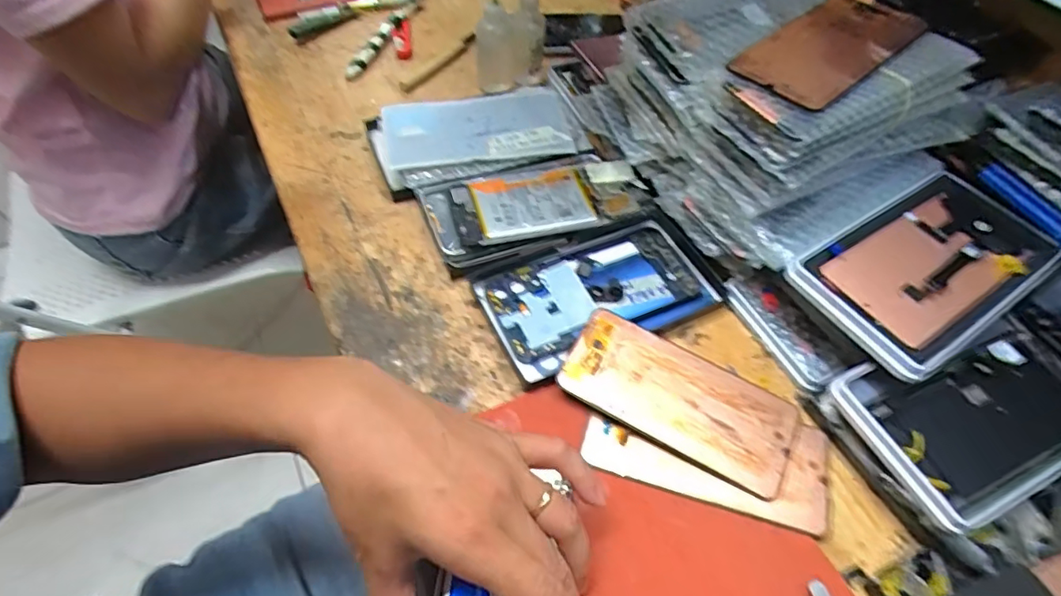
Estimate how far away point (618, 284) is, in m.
0.422
